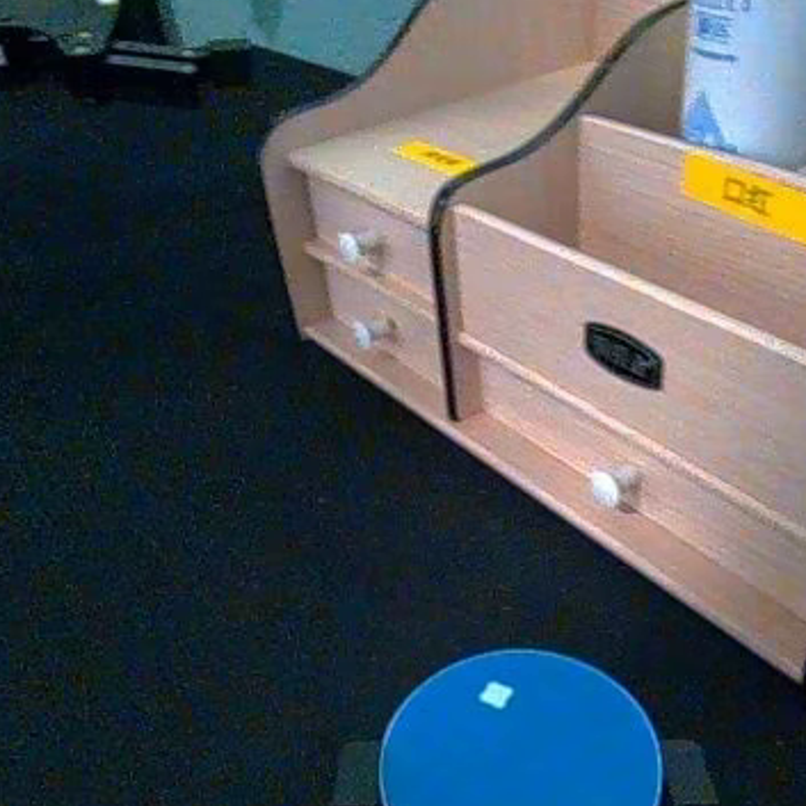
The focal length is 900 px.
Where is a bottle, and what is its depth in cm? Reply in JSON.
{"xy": [766, 1], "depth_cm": 24.6}
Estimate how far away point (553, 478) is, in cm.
31.1
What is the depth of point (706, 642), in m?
0.26
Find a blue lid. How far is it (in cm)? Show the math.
Position in the image: (521, 756)
Endpoints: (382, 772), (661, 772)
Size in the image = 661 − 382 = 279 px
Actual size ≈ 4.5 cm
Depth = focal length × actual size / size in the image = 900 × 4.5 / 279 = 14.5 cm
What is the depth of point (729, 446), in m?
0.24
